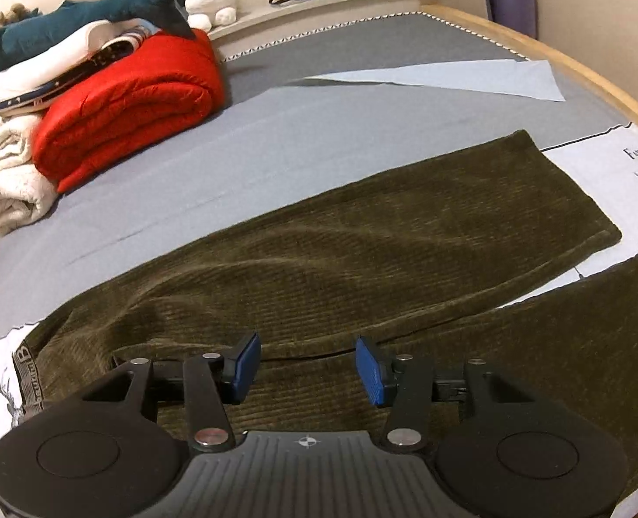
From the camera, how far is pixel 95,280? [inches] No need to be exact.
20

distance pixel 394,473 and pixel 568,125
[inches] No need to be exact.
28

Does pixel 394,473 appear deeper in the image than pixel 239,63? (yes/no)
no

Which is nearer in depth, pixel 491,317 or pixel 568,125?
pixel 491,317

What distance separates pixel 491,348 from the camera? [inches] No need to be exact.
11

